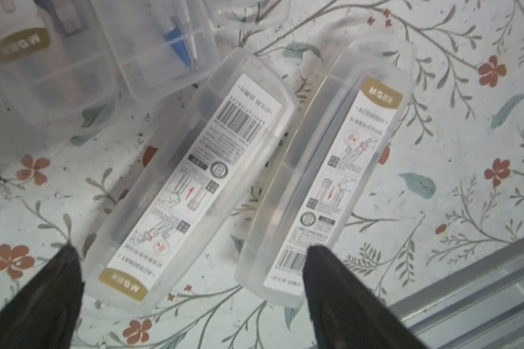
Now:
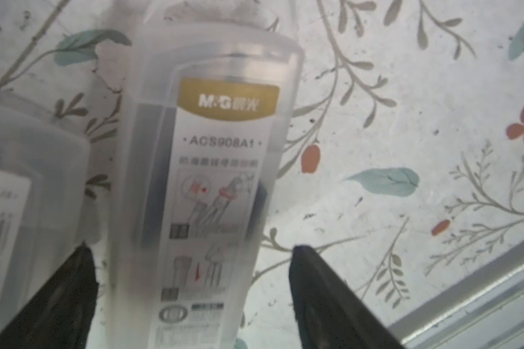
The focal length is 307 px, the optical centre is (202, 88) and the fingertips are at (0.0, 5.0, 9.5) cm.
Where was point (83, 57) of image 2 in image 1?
[295, 55]
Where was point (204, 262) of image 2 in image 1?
[336, 187]
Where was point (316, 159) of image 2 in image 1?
[386, 155]
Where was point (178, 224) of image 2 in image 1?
[334, 157]
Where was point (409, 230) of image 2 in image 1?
[423, 225]
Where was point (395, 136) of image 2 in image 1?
[429, 155]
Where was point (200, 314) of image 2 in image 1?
[321, 224]
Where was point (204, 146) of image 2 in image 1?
[363, 114]
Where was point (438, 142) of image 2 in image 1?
[449, 167]
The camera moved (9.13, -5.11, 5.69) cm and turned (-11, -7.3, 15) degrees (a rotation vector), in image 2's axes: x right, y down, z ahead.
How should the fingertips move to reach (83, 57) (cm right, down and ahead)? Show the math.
Same point in image 1: (295, 55)
Lens distortion: small
Without the rotation = (295, 55) rotated by (11, 7.3, -15) degrees = (324, -40)
Parallax in x = 324 - 83 = 241 px
Pixels from centre = 324 - 202 = 122 px
Depth = (focal length × move right - pixels from centre × move ahead) / parallax = (307 × 9.13 - 122 × 5.69) / 241 = (2802.91 - 694.18) / 241 = 2108.73 / 241 = 8.7 cm
Right of the camera = (x - centre x) × depth / focal length = (83 - 202) × 8.7 / 307 = -3.4 cm
Down from the camera = (y - centre y) × depth / focal length = (57 - 88) × 8.7 / 307 = -0.9 cm
From the fingertips = (right, down, depth) - fingertips = (-3.4, -0.9, 8.7) - (0.0, 5.0, 9.5) = (-3.4, -5.9, -0.8) cm
Would the fingertips close on that exact spot? no
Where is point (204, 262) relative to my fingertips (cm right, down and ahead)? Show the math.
Same point in image 1: (336, 187)
Lens distortion: small
Without the rotation = (336, 187) rotated by (11, 7.3, -15) degrees = (395, 86)
Parallax in x = 395 - 204 = 191 px
Pixels from centre = 395 - 202 = 193 px
Depth = (focal length × move right - pixels from centre × move ahead) / parallax = (307 × 9.13 - 193 × 5.69) / 191 = (2802.91 - 1098.17) / 191 = 1704.74 / 191 = 8.9 cm
Right of the camera ≈ 0.1 cm
Down from the camera ≈ 4.7 cm
From the fingertips = (right, down, depth) - fingertips = (0.1, 4.7, 8.9) - (0.0, 5.0, 9.5) = (0.1, -0.3, -0.6) cm
Would the fingertips close on that exact spot? yes
